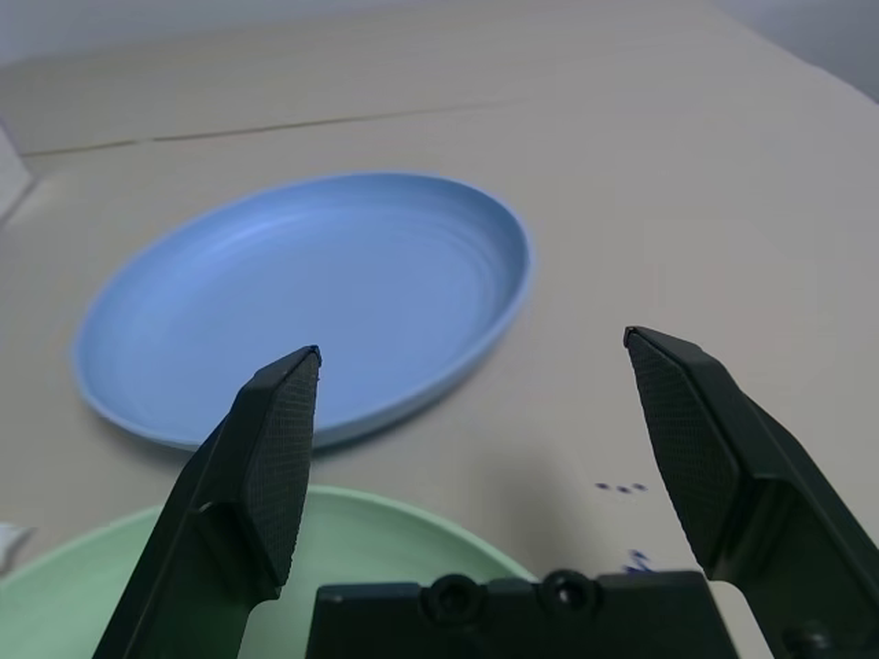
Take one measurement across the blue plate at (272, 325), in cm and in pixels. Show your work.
Real span ≈ 19.1 cm
Opposite edges: (77, 381), (530, 251)
Span in the image = √((530 - 77)² + (381 - 251)²) = 471 px
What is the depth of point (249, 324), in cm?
25.5
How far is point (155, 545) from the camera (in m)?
0.073
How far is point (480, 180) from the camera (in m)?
0.325
